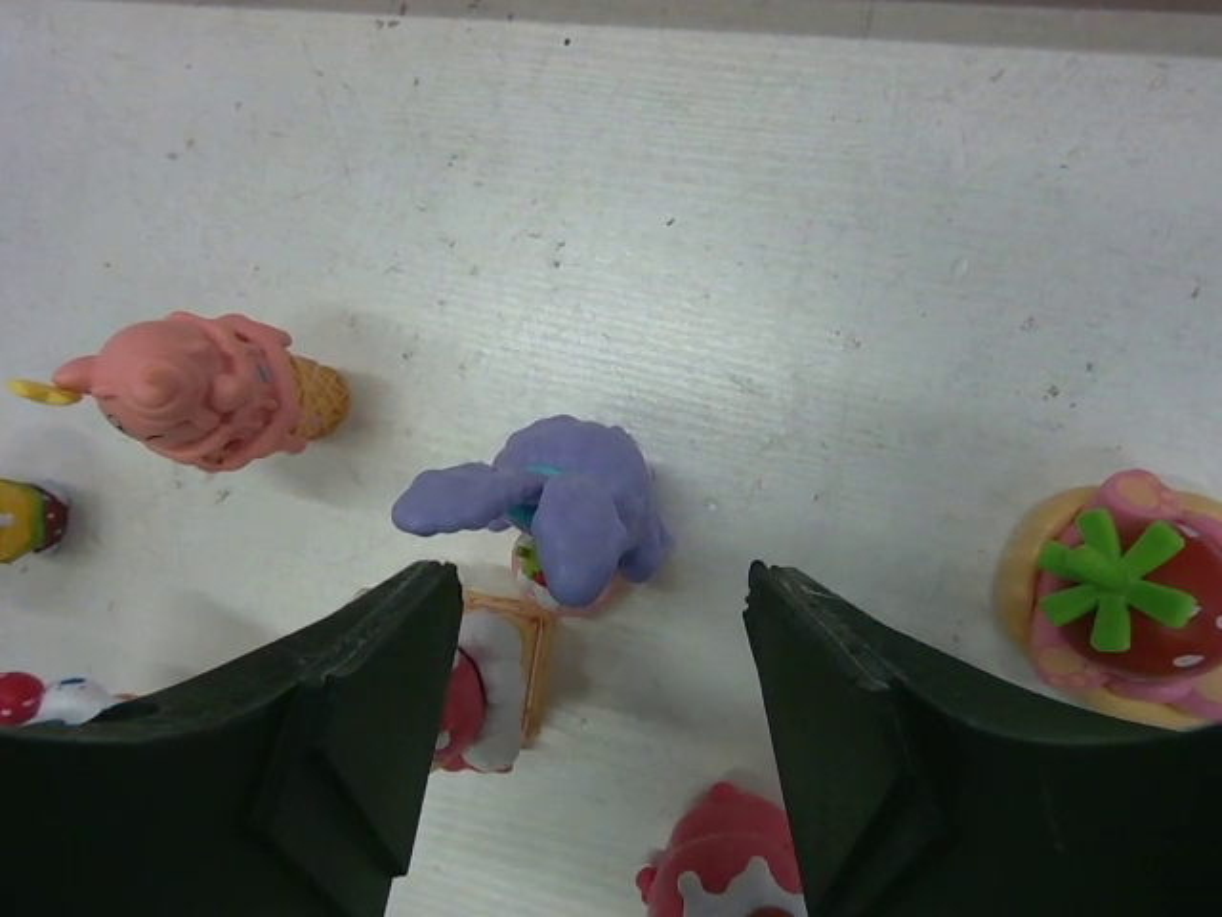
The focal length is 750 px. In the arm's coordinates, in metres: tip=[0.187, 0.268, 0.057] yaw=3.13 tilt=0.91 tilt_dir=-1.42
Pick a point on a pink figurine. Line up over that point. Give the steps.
Pink figurine: at (214, 392)
Going straight down, the gripper lands at: (592, 550)
Offset right in the image ≈ -0.081 m
Offset up in the image ≈ 0.032 m
Image right, in the arm's axes = (cos(yaw), sin(yaw)) = (cos(3.13), sin(3.13)) = (-1.000, 0.012)
Image up, in the arm's axes = (-sin(yaw), cos(yaw)) = (-0.012, -1.000)
Move = offset right * image right + offset up * image up = -0.081 * (-1.000, 0.012) + 0.032 * (-0.012, -1.000) = (0.081, -0.033) m
New position = tip + move = (0.187, 0.268) + (0.081, -0.033) = (0.268, 0.235) m
Length of the move = sqrt(0.081^2 + (-0.033)^2) = 0.087 m
Already lined up (within 0.02 m)? 0.087 >= 0.02, so no
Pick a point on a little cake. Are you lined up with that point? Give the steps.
Little cake: at (1110, 574)
Going straight down, the gripper lands at: (592, 550)
Offset right in the image ≈ 0.095 m
Offset up in the image ≈ -0.002 m
Image right, in the arm's axes = (cos(yaw), sin(yaw)) = (cos(3.13), sin(3.13)) = (-1.000, 0.012)
Image up, in the arm's axes = (-sin(yaw), cos(yaw)) = (-0.012, -1.000)
Move = offset right * image right + offset up * image up = 0.095 * (-1.000, 0.012) + (-0.002) * (-0.012, -1.000) = (-0.095, 0.003) m
New position = tip + move = (0.187, 0.268) + (-0.095, 0.003) = (0.092, 0.271) m
Length of the move = sqrt((-0.095)^2 + 0.003^2) = 0.095 m
Lined up (within 0.02 m)? 0.095 >= 0.02, so no
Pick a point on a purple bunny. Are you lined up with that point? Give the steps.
Purple bunny: at (569, 478)
Going straight down, the gripper lands at: (592, 550)
Offset right in the image ≈ 0.000 m
Offset up in the image ≈ 0.014 m
Image right, in the arm's axes = (cos(yaw), sin(yaw)) = (cos(3.13), sin(3.13)) = (-1.000, 0.012)
Image up, in the arm's axes = (-sin(yaw), cos(yaw)) = (-0.012, -1.000)
Move = offset right * image right + offset up * image up = 0.000 * (-1.000, 0.012) + 0.014 * (-0.012, -1.000) = (0.000, -0.014) m
New position = tip + move = (0.187, 0.268) + (0.000, -0.014) = (0.187, 0.254) m
Length of the move = sqrt(0.000^2 + (-0.014)^2) = 0.014 m
Lined up (within 0.02 m)? 0.014 < 0.02, so yes
